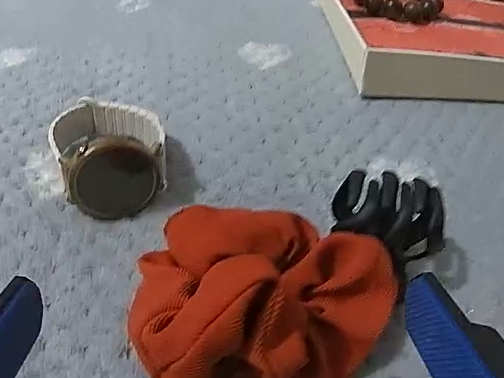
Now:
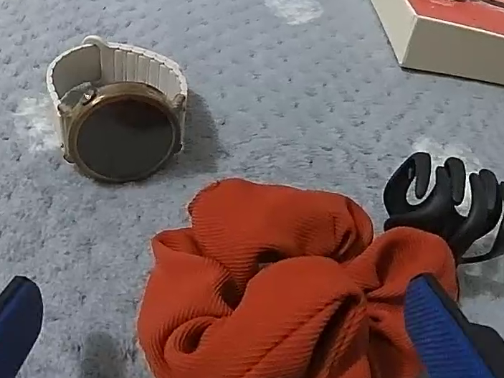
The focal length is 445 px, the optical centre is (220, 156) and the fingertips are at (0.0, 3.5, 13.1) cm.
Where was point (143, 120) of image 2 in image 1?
[133, 165]
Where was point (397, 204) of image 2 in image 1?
[344, 215]
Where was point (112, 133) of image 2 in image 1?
[108, 177]
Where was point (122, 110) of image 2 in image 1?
[112, 158]
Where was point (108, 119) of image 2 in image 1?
[103, 166]
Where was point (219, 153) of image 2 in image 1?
[197, 187]
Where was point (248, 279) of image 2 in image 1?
[202, 277]
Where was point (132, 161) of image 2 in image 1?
[125, 200]
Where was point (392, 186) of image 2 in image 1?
[337, 200]
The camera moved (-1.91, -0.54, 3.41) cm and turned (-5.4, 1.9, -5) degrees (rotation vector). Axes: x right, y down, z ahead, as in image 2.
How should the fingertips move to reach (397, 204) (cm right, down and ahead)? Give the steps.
Same point in image 1: (344, 215)
Lens distortion: too large to triangulate
Depth by eye: about 13.7 cm
Right of the camera: about 5.8 cm
Down from the camera: about 1.5 cm
From the fingertips = (right, down, depth) - fingertips = (5.8, 1.5, 13.7) - (0.0, 3.5, 13.1) = (5.8, -2.0, 0.6) cm
If I closed now, would that point be between the fingertips? no
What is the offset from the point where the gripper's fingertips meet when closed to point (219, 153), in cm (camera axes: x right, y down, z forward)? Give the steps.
Same point in image 1: (197, 187)
Lens distortion: small
With the camera's turn undone = (197, 187) rotated by (5.4, -1.9, 5) degrees = (181, 142)
Disparity in x = 181 - 219 = -38 px
Pixels from centre = 181 - 220 = -39 px
Depth = (focal length * move right - pixels from centre * move ahead) / disparity = (445 * (-1.91) - (-39) * 3.41) / (-38) = (-849.95 - (-132.99)) / (-38) = -716.96 / (-38) = 18.9 cm
Right of the camera = (x - centre x) * depth / focal length = (219 - 220) * 18.9 / 445 = 0.0 cm
Down from the camera = (y - centre y) * depth / focal length = (153 - 156) * 18.9 / 445 = -0.1 cm
From the fingertips = (right, down, depth) - fingertips = (0.0, -0.1, 18.9) - (0.0, 3.5, 13.1) = (0.0, -3.6, 5.8) cm
If I closed now, would that point be between the fingertips? no
